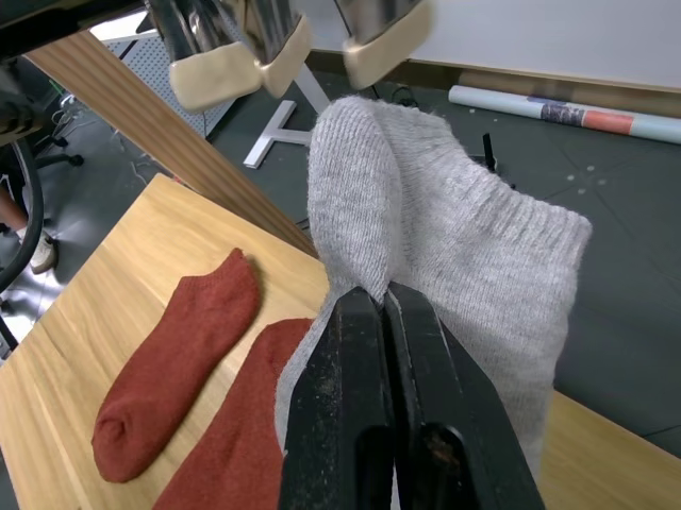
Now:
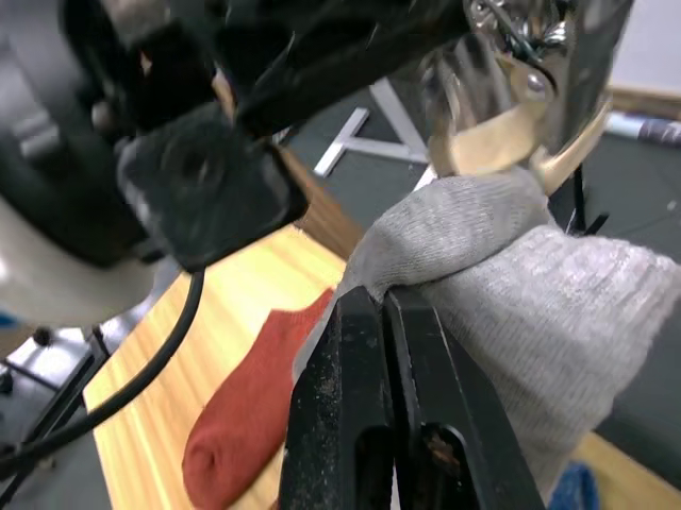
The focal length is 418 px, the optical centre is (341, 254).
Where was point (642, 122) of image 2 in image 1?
[543, 103]
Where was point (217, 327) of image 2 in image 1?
[128, 303]
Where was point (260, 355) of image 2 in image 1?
[170, 322]
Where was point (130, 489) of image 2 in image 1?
[37, 478]
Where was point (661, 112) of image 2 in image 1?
[558, 94]
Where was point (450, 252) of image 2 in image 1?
moved
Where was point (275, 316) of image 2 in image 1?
[185, 282]
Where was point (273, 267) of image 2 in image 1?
[184, 238]
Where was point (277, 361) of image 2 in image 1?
[187, 325]
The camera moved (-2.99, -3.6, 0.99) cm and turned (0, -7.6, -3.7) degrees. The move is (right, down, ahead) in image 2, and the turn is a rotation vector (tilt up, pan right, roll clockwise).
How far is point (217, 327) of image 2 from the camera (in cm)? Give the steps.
In image 1: (128, 303)
Lens distortion: small
With the camera's turn undone = (128, 303) rotated by (0, 7.6, 3.7) degrees = (191, 289)
Disparity in y = 289 - 327 = -38 px
Pixels from centre = 289 - 254 = 35 px
Depth = (focal length × move down - pixels from centre × move ahead) / disparity = (418 × (-3.6) - 35 × 0.99) / (-38) = (-1504.8 - 34.65) / (-38) = -1539.45 / (-38) = 40.5 cm
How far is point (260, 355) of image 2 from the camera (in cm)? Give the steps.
In image 1: (170, 322)
Lens distortion: small
With the camera's turn undone = (170, 322) rotated by (0, 7.6, 3.7) degrees = (228, 310)
Disparity in y = 310 - 355 = -45 px
Pixels from centre = 310 - 254 = 56 px
Depth = (focal length × move down - pixels from centre × move ahead) / disparity = (418 × (-3.6) - 56 × 0.99) / (-45) = (-1504.8 - 55.44) / (-45) = -1560.24 / (-45) = 34.7 cm
